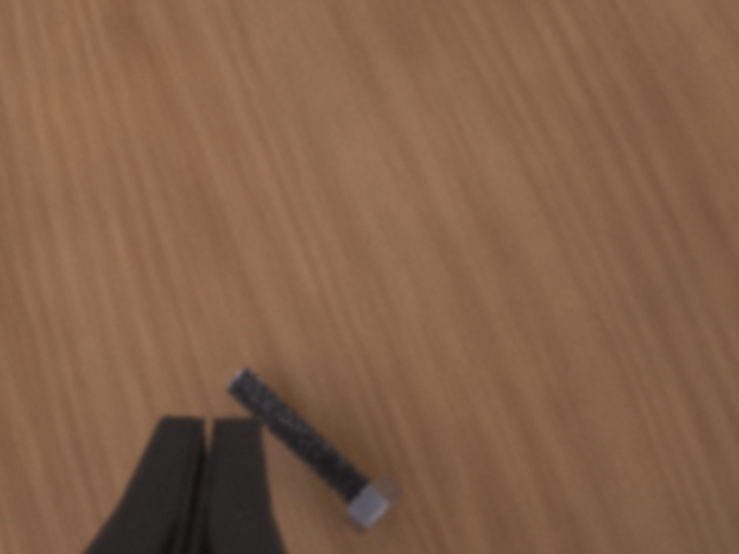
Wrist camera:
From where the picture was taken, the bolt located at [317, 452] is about 5.3 inches away.
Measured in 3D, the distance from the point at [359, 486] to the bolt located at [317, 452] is 0.3 inches.
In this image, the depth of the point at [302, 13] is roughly 6.1 inches.
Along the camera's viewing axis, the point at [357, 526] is 5.1 inches out.
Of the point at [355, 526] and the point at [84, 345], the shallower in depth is the point at [355, 526].
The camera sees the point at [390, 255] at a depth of 5.7 inches.
